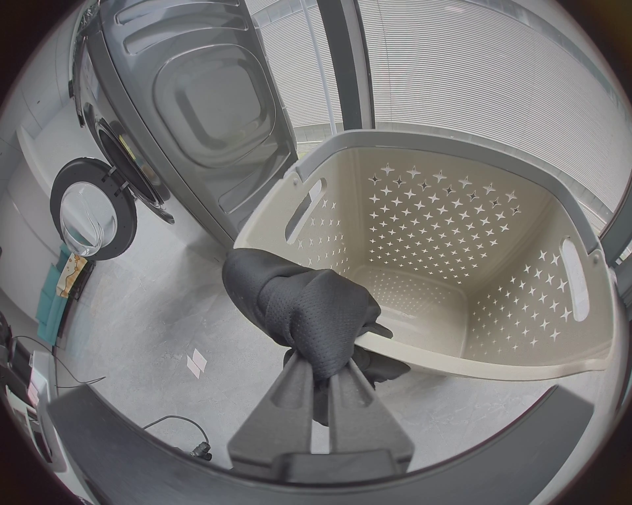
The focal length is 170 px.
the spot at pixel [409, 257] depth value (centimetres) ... 37.0
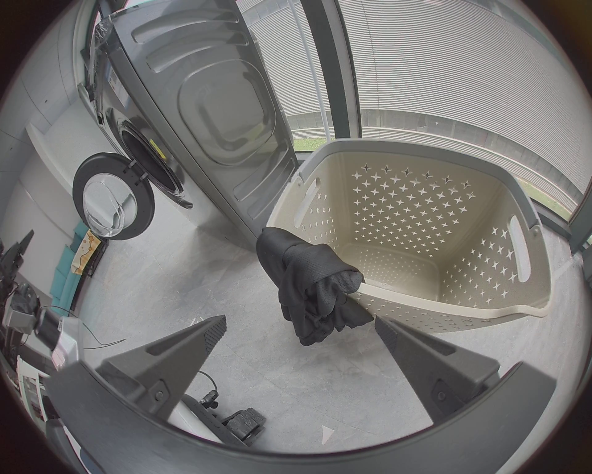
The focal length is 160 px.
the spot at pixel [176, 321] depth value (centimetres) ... 55.5
